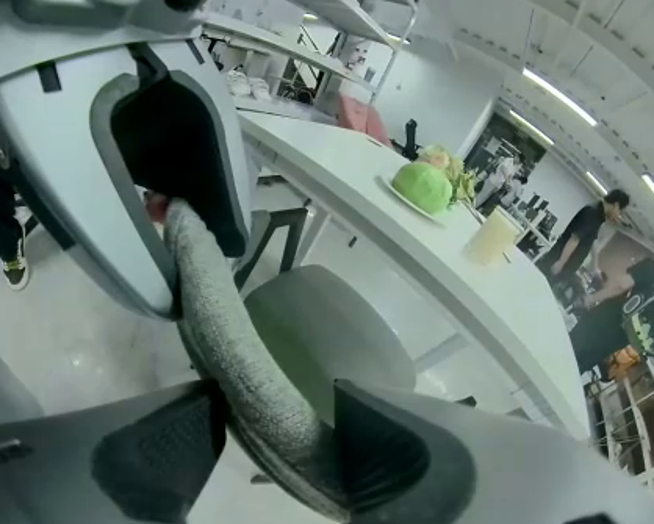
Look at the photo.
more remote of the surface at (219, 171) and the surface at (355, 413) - the surface at (219, 171)
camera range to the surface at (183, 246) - 8.8 cm
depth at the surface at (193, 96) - 7.9 cm
